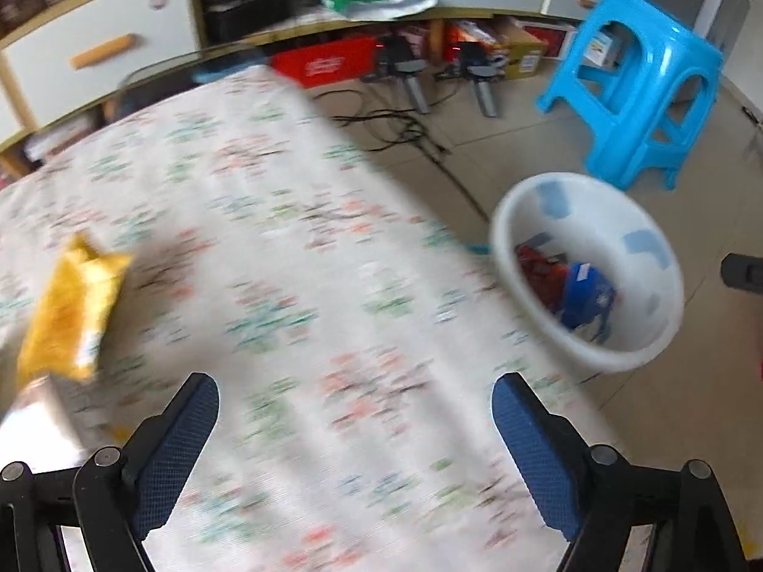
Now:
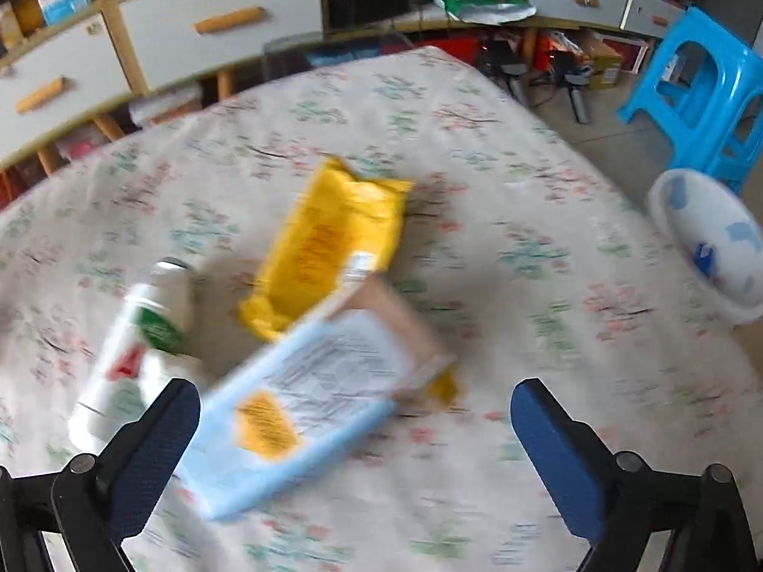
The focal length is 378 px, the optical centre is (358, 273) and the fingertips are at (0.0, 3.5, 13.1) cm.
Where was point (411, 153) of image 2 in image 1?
[175, 207]
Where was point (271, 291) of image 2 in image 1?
[29, 369]
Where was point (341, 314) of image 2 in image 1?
[27, 406]
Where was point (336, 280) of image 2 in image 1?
[73, 359]
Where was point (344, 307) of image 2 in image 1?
[29, 399]
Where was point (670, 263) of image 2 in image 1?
[485, 313]
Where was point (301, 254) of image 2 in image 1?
[49, 335]
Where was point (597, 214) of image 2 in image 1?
[376, 258]
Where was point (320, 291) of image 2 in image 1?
[61, 369]
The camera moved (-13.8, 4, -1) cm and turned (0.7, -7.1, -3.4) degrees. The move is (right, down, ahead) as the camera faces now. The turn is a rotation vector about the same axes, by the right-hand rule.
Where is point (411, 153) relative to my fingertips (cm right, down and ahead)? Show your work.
Same point in image 1: (175, 207)
Lens distortion: too large to triangulate
Estimated depth: about 27.1 cm
Right of the camera: about 4.0 cm
Down from the camera: about -9.0 cm
From the fingertips = (right, down, depth) - fingertips = (4.0, -9.0, 27.1) - (0.0, 3.5, 13.1) = (4.0, -12.5, 14.0) cm
Would the fingertips close on that exact spot? no
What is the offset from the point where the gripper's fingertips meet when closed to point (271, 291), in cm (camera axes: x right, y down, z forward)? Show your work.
Same point in image 1: (29, 369)
Lens distortion: too large to triangulate
Estimated depth: about 19.1 cm
Right of the camera = (x - centre x) * depth / focal length = (271 - 358) * 19.1 / 378 = -4.4 cm
Down from the camera = (y - centre y) * depth / focal length = (291 - 273) * 19.1 / 378 = 0.9 cm
From the fingertips = (right, down, depth) - fingertips = (-4.4, 0.9, 19.1) - (0.0, 3.5, 13.1) = (-4.4, -2.6, 6.0) cm
Would the fingertips close on that exact spot? no
